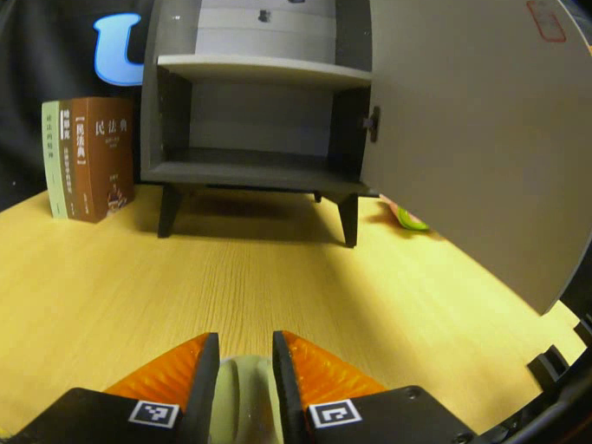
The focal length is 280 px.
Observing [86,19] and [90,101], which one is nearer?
[90,101]

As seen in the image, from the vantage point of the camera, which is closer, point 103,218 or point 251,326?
point 251,326

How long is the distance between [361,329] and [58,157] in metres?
0.598

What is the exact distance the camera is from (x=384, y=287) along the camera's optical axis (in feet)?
1.269

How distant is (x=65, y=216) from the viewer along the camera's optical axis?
0.417m

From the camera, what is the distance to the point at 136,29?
0.525 metres

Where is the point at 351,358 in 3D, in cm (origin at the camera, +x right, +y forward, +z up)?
(6.4, 25.5, -16.1)

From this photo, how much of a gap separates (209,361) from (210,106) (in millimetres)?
616

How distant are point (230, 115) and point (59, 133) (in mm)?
382

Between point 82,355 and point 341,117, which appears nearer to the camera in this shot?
point 82,355

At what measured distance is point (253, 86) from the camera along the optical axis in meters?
0.562

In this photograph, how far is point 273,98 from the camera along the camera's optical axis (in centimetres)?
58.1

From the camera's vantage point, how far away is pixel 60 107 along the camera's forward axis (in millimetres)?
324

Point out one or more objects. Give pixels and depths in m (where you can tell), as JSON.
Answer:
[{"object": "books", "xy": [87, 158], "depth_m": 0.376}, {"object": "cabinet", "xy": [254, 76]}, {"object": "table", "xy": [55, 297], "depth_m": 0.233}]

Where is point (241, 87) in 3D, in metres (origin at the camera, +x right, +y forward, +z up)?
(-0.114, 0.559, 0.352)

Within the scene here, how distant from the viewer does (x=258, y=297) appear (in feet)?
1.085

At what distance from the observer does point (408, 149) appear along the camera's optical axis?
30.5 cm

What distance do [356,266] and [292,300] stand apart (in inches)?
5.71
